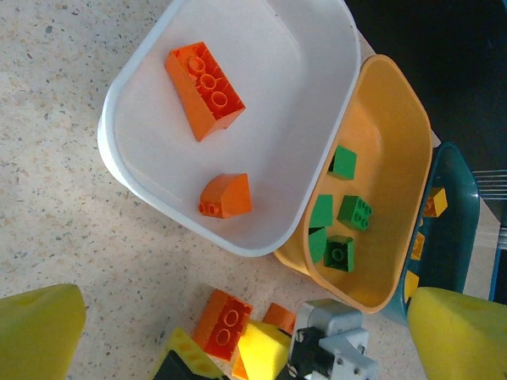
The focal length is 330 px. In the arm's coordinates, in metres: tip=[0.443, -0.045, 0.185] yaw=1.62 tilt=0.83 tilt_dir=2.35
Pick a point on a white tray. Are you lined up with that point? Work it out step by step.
White tray: at (281, 37)
Where the gripper would land, going straight down: (90, 239)
Gap right in the picture ≈ 0.173 m
Gap up in the picture ≈ 0.191 m
Picture right, in the arm's axes = (cos(yaw), sin(yaw)) = (cos(1.62), sin(1.62)) = (-0.049, 0.999)
Picture up, in the arm's axes = (-sin(yaw), cos(yaw)) = (-0.999, -0.049)
Move = gap right · picture right + gap up · picture up = 0.173 · (-0.049, 0.999) + 0.191 · (-0.999, -0.049) = (-0.199, 0.163) m
Target = tip + move = (0.443, -0.045) + (-0.199, 0.163) = (0.244, 0.118) m
Distance to move = √((-0.199)² + 0.163²) = 0.257 m
Lined up (within 0.02 m)? 0.257 ≥ 0.02, so no
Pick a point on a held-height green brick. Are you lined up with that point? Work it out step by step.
Held-height green brick: at (354, 212)
Where the gripper would land, going straight down: (90, 239)
Gap right in the picture ≈ 0.273 m
Gap up in the picture ≈ 0.013 m
Picture right, in the arm's axes = (cos(yaw), sin(yaw)) = (cos(1.62), sin(1.62)) = (-0.049, 0.999)
Picture up, in the arm's axes = (-sin(yaw), cos(yaw)) = (-0.999, -0.049)
Move = gap right · picture right + gap up · picture up = 0.273 · (-0.049, 0.999) + 0.013 · (-0.999, -0.049) = (-0.026, 0.272) m
Target = tip + move = (0.443, -0.045) + (-0.026, 0.272) = (0.417, 0.227) m
Distance to move = √((-0.026)² + 0.272²) = 0.273 m
Lined up (within 0.02 m)? 0.273 ≥ 0.02, so no
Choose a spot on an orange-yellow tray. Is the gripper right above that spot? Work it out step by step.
Orange-yellow tray: at (385, 125)
Where the gripper would land, going straight down: (90, 239)
Gap right in the picture ≈ 0.339 m
Gap up in the picture ≈ 0.121 m
Picture right, in the arm's axes = (cos(yaw), sin(yaw)) = (cos(1.62), sin(1.62)) = (-0.049, 0.999)
Picture up, in the arm's axes = (-sin(yaw), cos(yaw)) = (-0.999, -0.049)
Move = gap right · picture right + gap up · picture up = 0.339 · (-0.049, 0.999) + 0.121 · (-0.999, -0.049) = (-0.137, 0.333) m
Target = tip + move = (0.443, -0.045) + (-0.137, 0.333) = (0.306, 0.288) m
Distance to move = √((-0.137)² + 0.333²) = 0.360 m
Lined up (within 0.02 m)? 0.360 ≥ 0.02, so no
